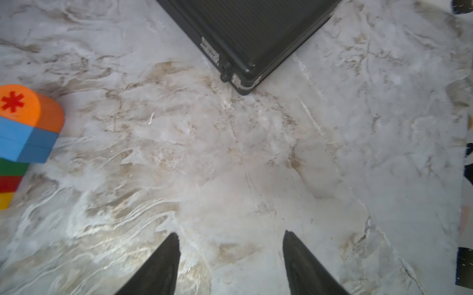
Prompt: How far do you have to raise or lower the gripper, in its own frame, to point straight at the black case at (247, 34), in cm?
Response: You'd move 11 cm up.

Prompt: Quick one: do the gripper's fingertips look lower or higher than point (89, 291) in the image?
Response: In the image, the gripper's fingertips appear higher than point (89, 291).

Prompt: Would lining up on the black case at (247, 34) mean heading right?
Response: Yes

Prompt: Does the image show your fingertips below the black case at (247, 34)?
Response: Yes.

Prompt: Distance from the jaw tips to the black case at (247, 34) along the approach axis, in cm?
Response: Close to 17 cm.

